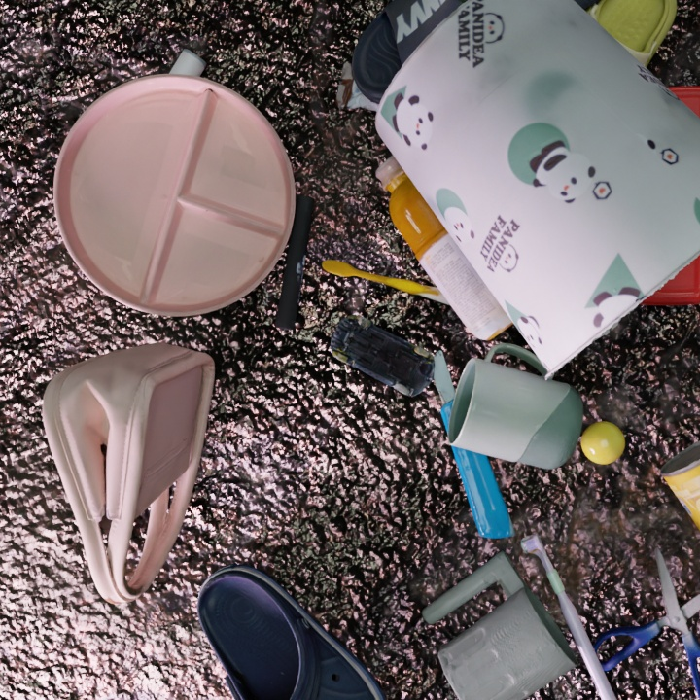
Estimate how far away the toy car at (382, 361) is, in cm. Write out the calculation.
Edge pixels: (334, 330), (431, 381)
Real size across the view ≈ 10.6 cm
Size in pixels = √((431 - 334)² + (381 - 330)²) = 110 px
Focal length ≈ 890 px
Depth = focal length · real size / size in pixels = 890 · 10.6 / 110 = 85.8 cm
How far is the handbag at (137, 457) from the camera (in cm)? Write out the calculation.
Edge pixels: (153, 343), (109, 603)
Real size across the view ≈ 24.0 cm
Size in pixels = √((153 - 109)² + (603 - 343)²) = 264 px
Depth = focal length · real size / size in pixels = 890 · 24.0 / 264 = 80.9 cm
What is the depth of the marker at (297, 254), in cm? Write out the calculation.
Edge pixels: (307, 196), (284, 330)
Real size across the view ≈ 13.3 cm
Size in pixels = √((307 - 284)² + (330 - 196)²) = 136 px
Depth = focal length · real size / size in pixels = 890 · 13.3 / 136 = 87.0 cm
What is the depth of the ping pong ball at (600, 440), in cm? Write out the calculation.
Edge pixels: (580, 443), (625, 443)
Real size across the view ≈ 4.3 cm
Size in pixels = 625 - 580 = 45 px
Depth = focal length · real size / size in pixels = 890 · 4.3 / 45 = 85.0 cm
